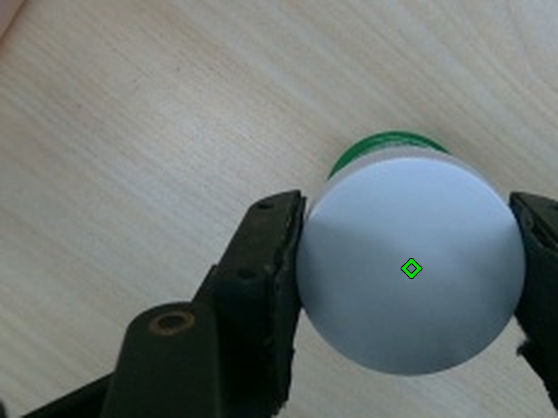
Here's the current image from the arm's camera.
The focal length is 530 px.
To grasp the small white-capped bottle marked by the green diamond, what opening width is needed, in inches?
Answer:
1.5
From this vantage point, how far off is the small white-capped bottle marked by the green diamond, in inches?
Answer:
3.4
